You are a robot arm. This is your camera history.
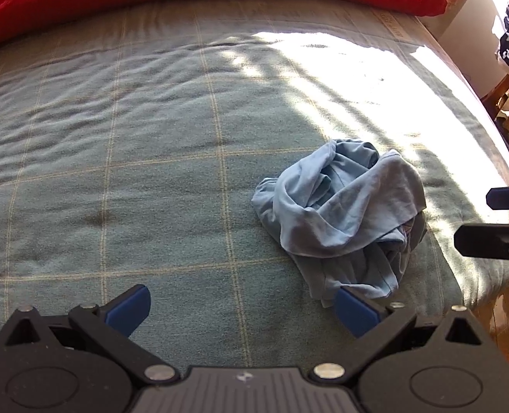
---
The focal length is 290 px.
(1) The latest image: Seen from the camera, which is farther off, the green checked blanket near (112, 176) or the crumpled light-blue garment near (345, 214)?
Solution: green checked blanket
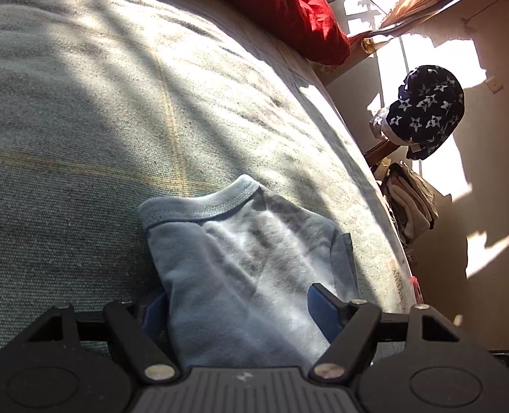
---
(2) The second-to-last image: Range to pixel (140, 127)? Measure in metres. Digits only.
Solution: 0.384
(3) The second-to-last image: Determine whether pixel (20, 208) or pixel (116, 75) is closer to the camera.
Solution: pixel (20, 208)
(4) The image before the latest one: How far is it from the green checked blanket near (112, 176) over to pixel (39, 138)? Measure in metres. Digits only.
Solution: 0.167
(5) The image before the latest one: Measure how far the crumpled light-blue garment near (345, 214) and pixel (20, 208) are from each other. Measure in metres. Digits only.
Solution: 0.423
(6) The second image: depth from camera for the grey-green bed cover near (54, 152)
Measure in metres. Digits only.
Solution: 0.121
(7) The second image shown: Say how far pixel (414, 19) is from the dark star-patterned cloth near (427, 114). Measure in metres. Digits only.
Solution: 1.075
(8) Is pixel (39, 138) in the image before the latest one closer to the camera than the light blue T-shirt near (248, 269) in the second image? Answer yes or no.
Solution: no
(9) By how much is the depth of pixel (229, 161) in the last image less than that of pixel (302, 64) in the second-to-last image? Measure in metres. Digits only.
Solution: 0.263
